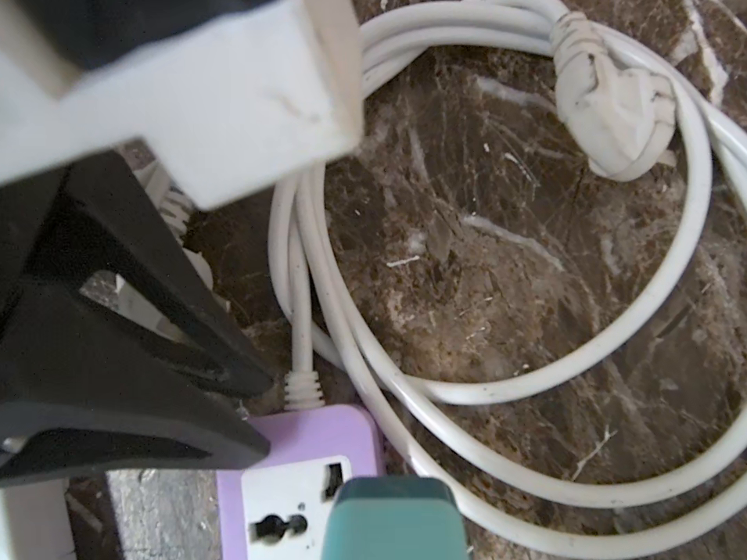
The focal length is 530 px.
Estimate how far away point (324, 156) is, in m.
0.07
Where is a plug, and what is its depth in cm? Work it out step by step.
Position in the image: (616, 107)
Opposite edges: (555, 67), (664, 152)
Apparent span = √((664 − 555)² + (152 − 67)²) = 138 px
True span ≈ 4.6 cm
Depth = focal length × true span / apparent span = 530 × 4.6 / 138 = 17.7 cm
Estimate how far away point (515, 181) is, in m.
0.20
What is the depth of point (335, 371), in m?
0.19
